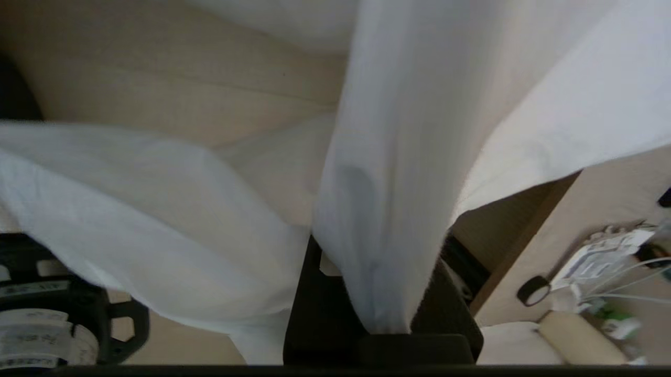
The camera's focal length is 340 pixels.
Can you tell if the spot at 508,354 is closer to the camera than the spot at 615,310?
1: No
2: Yes
Answer: 2
Can you tell if the spot at 653,159 is closer to the camera than the spot at 623,339?
1: No
2: Yes
Answer: 2
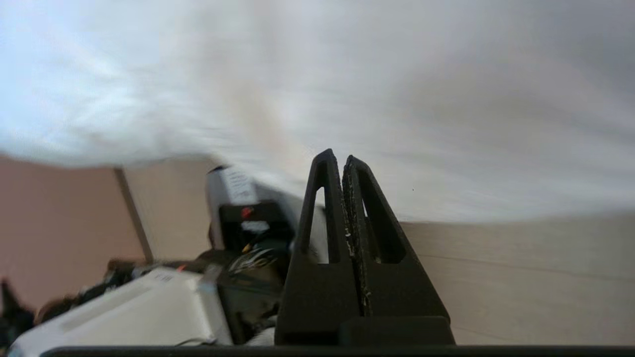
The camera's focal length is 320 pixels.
Can you tell if the spot at 498,249 is closer to the camera than the spot at 108,236?
1: No
2: Yes
Answer: 2
Can you tell if the spot at 569,248 is closer to the camera than the spot at 464,320?
1: No
2: Yes
Answer: 2
